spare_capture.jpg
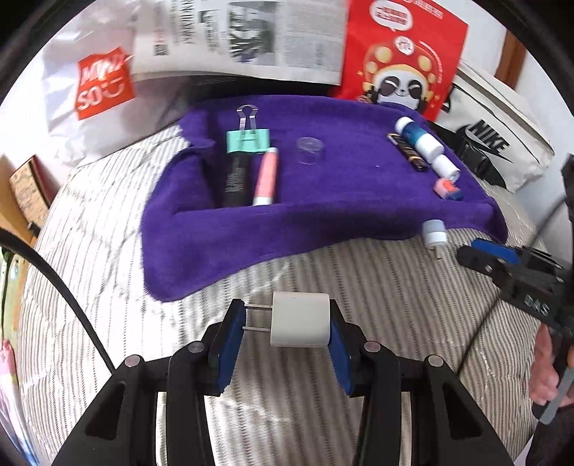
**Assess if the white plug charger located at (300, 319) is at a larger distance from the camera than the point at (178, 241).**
no

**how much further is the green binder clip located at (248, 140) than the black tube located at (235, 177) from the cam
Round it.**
About 3 centimeters further away.

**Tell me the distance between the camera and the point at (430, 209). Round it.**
Estimated at 15 centimeters.

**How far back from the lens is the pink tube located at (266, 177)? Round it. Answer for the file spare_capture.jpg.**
17 centimeters.

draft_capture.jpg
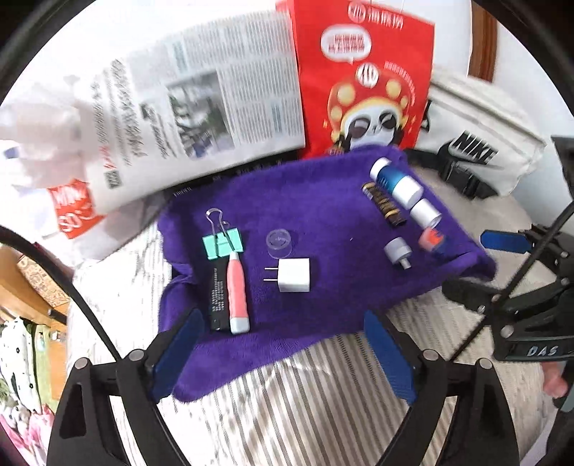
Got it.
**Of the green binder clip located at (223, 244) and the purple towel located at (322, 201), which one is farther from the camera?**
Probably the purple towel.

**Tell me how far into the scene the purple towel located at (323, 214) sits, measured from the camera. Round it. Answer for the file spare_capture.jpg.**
Depth: 14 centimeters.

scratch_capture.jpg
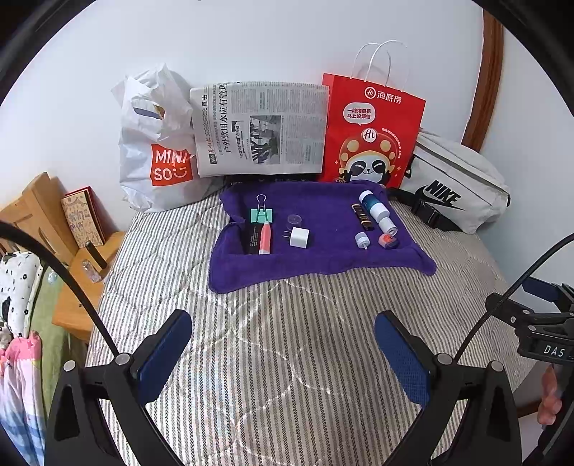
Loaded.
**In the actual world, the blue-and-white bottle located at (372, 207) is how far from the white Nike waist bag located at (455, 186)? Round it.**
Somewhere around 24 centimeters.

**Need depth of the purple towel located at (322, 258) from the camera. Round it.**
It's about 32 centimeters away.

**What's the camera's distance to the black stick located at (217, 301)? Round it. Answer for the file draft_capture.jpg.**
About 20 centimeters from the camera.

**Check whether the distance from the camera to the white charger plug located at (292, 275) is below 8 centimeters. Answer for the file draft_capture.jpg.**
no

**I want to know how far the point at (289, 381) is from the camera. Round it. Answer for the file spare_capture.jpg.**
The point at (289, 381) sits about 11 centimeters away.

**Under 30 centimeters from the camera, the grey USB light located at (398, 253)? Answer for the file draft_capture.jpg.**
yes

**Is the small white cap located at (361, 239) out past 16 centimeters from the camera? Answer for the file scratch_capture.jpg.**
yes

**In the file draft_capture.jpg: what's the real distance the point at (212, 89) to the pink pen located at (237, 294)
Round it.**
I'd say 23 centimeters.

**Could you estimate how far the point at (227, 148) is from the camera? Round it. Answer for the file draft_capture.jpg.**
I'd say 24 centimeters.

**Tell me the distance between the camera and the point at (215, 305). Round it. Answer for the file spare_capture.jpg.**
About 14 centimeters.

